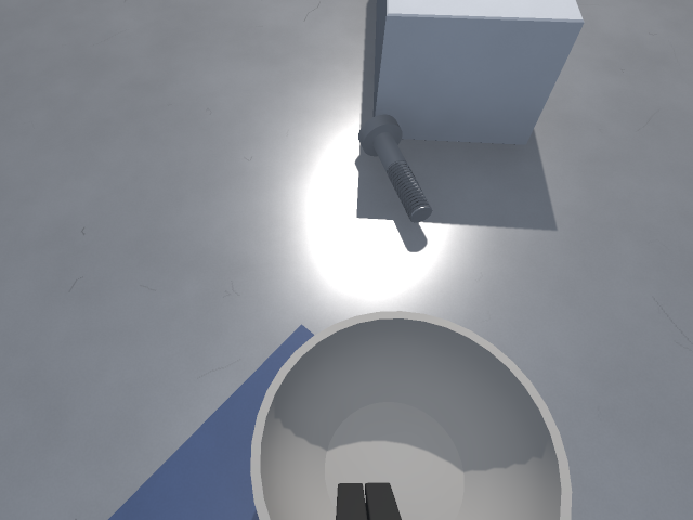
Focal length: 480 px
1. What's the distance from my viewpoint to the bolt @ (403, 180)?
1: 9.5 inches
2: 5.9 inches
1: 9.5 inches
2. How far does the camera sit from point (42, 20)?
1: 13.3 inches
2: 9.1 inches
1: 13.3 inches
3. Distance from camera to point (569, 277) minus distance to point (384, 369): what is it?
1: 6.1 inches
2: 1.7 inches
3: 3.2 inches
2: 1.7 inches
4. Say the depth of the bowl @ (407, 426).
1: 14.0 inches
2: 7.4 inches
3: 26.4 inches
2: 7.4 inches
